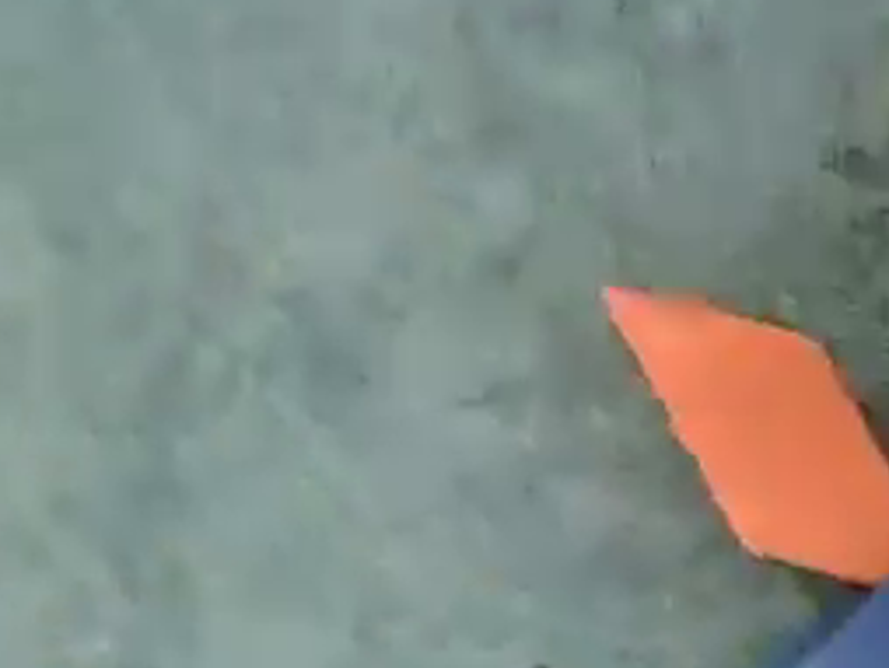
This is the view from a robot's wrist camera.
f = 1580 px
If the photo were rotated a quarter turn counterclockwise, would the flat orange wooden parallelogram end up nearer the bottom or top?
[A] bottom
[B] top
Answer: B
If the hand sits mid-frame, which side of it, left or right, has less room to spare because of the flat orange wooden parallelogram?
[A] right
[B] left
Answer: A
